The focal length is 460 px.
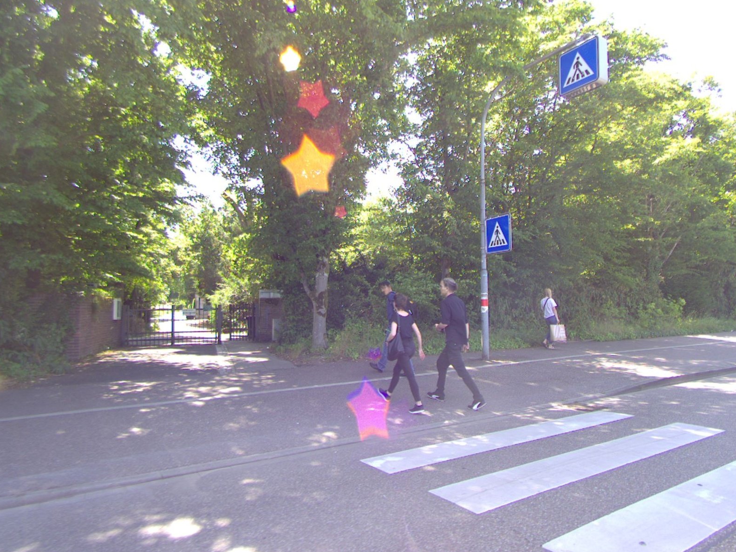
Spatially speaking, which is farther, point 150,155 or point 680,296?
point 680,296

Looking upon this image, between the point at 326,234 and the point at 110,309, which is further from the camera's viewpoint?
the point at 110,309

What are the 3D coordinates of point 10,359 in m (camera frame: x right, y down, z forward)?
(-6.20, 1.39, 7.77)

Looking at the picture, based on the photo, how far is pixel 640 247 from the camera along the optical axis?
834 inches

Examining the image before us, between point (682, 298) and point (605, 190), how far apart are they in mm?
7046

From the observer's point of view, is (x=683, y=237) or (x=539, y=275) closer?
(x=539, y=275)

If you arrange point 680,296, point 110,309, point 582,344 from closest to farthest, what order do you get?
point 582,344, point 110,309, point 680,296

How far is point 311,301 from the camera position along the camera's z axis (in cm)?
1125

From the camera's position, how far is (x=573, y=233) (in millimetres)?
18337

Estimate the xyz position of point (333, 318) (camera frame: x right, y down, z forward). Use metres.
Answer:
(-0.96, 1.14, 12.71)

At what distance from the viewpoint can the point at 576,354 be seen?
10.8 m

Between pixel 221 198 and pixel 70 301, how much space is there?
29833mm

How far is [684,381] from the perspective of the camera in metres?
8.53

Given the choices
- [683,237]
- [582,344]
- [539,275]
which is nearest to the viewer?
[582,344]

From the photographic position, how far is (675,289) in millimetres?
21286

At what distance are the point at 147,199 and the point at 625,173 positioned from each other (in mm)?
14755

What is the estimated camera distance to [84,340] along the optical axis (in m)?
10.8

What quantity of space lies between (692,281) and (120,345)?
76.8 feet

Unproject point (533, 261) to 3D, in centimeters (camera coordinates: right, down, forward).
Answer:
(589, -49, 1648)

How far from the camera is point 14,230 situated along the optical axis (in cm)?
823

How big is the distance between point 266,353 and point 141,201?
4.26m

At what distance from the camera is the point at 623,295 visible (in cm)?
1901

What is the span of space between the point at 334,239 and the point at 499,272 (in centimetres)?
545
